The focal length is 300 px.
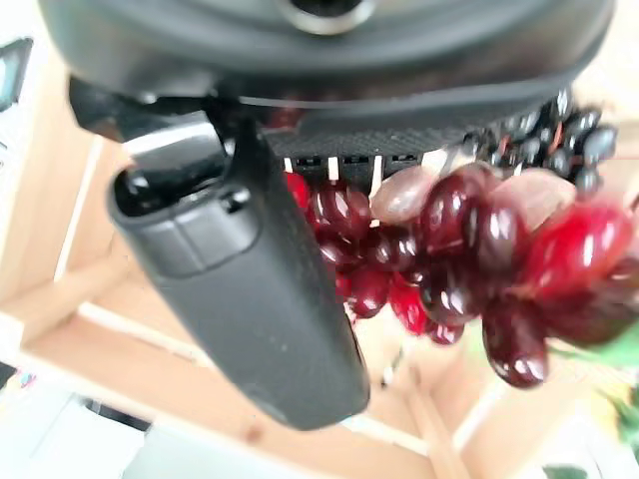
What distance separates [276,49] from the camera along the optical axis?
4.1 cm

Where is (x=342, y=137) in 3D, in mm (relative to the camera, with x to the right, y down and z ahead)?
(6, -25, 68)

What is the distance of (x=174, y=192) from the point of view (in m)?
0.05

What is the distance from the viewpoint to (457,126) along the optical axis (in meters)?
0.06

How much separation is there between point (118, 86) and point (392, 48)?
0.135 feet

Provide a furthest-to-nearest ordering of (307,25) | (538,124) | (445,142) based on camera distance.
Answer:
(538,124) → (445,142) → (307,25)

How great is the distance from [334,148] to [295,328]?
45mm

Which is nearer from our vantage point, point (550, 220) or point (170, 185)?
point (170, 185)

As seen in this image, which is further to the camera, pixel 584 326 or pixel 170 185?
pixel 584 326

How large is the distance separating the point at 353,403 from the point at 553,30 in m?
0.09

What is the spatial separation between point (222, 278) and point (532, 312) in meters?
0.08

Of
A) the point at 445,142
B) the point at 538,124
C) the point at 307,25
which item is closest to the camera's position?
the point at 307,25

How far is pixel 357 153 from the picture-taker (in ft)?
0.26

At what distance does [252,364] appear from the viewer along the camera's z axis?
2.50 inches

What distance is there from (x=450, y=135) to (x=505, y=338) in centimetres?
5.7

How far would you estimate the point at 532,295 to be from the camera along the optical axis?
84 millimetres

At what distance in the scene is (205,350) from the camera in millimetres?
60

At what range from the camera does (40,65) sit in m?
0.13

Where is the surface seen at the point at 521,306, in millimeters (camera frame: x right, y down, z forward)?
(58, 17, 84)

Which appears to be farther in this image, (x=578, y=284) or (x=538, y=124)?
(x=538, y=124)

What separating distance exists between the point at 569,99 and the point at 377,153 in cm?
21.8

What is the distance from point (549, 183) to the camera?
0.287 feet

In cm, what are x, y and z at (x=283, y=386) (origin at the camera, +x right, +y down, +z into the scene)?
(-0.8, 3.3, 7.1)
